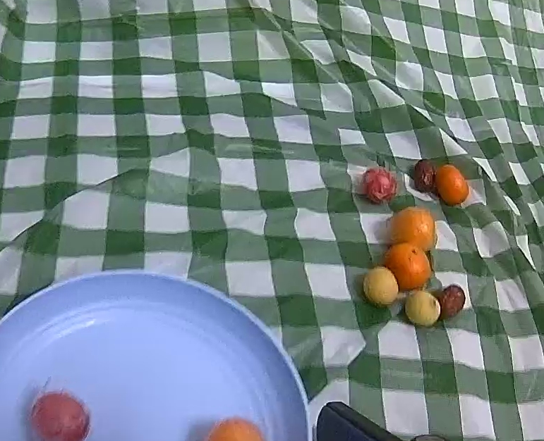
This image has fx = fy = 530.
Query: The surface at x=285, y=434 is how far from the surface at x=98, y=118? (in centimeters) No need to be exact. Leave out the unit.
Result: 32
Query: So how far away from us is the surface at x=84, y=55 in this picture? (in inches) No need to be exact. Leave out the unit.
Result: 20
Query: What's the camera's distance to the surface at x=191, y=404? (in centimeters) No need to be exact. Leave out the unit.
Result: 29
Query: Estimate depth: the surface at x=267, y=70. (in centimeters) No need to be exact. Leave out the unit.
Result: 53
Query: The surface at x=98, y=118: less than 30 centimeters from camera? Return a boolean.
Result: false
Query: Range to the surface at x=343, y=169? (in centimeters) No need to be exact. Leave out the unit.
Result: 48
